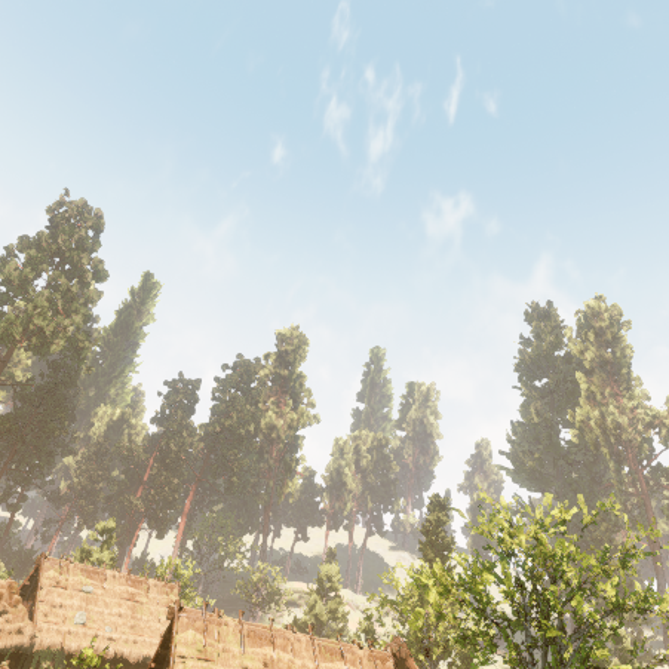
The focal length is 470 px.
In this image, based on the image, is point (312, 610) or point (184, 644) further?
point (312, 610)

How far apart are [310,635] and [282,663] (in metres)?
2.30

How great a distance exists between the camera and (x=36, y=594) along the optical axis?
3434cm

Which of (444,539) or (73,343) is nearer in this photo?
(444,539)

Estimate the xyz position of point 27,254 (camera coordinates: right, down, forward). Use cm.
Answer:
(-4367, -1153, 6267)

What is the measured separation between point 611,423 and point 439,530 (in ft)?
132

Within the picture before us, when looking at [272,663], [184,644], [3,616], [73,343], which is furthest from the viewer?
[73,343]

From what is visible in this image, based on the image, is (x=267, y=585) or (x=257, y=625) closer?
(x=257, y=625)

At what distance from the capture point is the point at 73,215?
6847 cm

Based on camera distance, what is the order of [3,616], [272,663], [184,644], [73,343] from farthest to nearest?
[73,343] > [3,616] > [272,663] > [184,644]

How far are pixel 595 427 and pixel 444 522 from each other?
34.6m

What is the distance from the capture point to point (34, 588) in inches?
1443

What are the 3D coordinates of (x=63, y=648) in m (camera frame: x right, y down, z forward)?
(-18.53, 20.98, 32.85)

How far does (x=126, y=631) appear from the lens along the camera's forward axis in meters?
37.0

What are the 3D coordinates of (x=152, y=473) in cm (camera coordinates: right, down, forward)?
(-2965, 2183, 7631)

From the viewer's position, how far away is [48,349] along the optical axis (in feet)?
201

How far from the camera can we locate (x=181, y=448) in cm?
7858

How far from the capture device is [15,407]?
211ft

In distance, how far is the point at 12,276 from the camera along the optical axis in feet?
200

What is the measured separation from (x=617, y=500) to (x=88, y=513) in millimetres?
79640

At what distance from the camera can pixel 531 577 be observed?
96.9ft

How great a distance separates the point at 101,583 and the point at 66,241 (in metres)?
48.5

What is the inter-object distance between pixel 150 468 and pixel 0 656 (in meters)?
50.9
